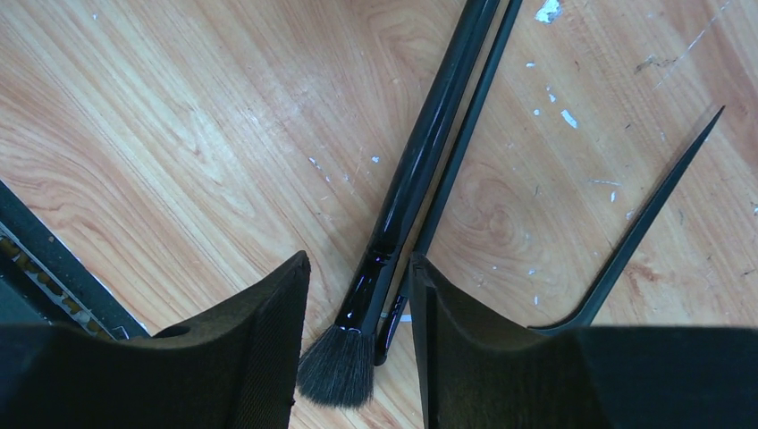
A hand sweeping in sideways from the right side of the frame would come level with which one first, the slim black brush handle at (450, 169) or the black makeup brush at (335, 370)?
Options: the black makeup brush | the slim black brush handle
the slim black brush handle
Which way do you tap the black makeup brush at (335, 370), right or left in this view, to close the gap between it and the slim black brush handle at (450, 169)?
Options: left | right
right
